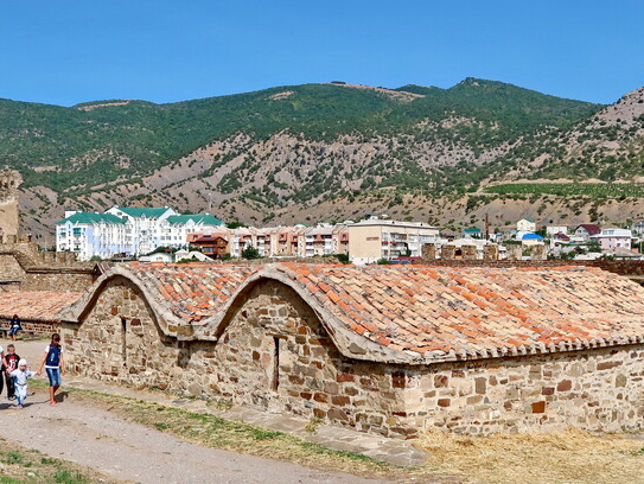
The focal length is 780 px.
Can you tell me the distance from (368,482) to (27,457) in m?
4.40

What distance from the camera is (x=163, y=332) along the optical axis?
1516 cm

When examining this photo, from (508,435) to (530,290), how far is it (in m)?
3.95

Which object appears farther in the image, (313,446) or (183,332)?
(183,332)

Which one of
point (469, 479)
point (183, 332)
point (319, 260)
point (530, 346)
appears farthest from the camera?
point (319, 260)

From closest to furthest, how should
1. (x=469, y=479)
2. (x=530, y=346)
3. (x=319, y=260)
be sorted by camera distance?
(x=469, y=479), (x=530, y=346), (x=319, y=260)

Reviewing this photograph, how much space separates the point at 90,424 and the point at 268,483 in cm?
477

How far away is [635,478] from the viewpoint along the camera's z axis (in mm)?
9817

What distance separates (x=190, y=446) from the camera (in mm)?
11212

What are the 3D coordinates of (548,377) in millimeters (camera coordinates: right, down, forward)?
(3536, 2125, 12249)

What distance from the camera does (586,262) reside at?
76.1 ft

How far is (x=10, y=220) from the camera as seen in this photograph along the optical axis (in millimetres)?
52248

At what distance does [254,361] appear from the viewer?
13374mm

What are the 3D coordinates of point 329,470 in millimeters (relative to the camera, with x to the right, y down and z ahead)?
(90, 2902, 9874)

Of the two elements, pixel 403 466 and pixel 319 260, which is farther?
pixel 319 260

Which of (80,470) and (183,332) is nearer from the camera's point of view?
(80,470)

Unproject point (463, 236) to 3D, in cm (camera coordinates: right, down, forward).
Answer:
(1368, -49, 7622)

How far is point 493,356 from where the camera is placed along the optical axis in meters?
11.3

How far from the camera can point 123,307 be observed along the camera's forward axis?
53.2 ft

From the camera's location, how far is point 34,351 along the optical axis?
22971 mm

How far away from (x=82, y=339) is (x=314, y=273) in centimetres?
706

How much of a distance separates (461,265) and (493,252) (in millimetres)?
4144

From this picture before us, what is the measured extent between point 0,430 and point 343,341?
5.73 metres
